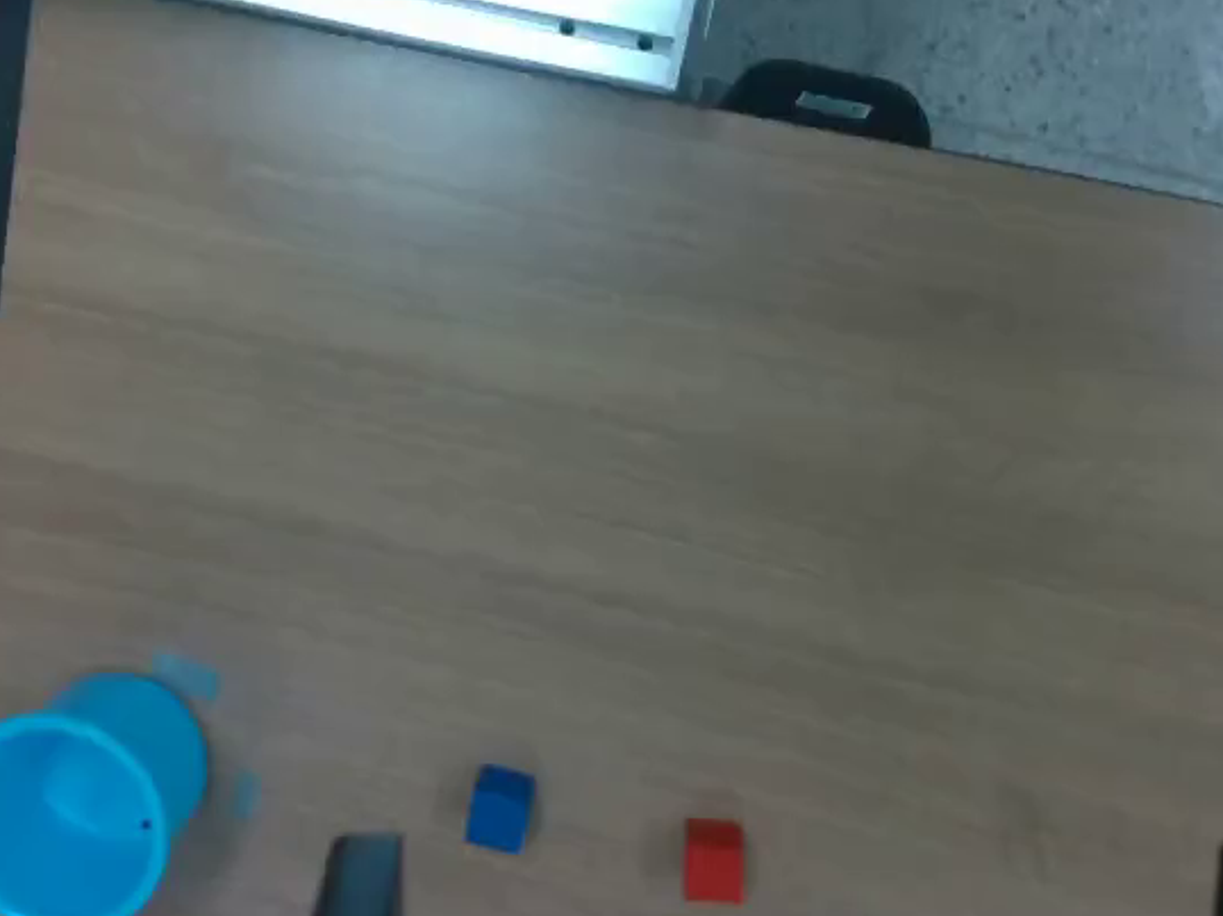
[request] Taking min over x of the image's centre point and the blue cup, which would be picked, the centre or the object?
[reply] the object
[request] If this photo were rotated a quarter turn clockwise, would the blue cup end up above or below the dark blue cube located at x=503, y=796?
[reply] above
[request] Seen from the camera, which direction should I sweep my arm to get from the dark blue cube located at x=503, y=796 over to the red cube located at x=714, y=842: left or right?
[reply] right
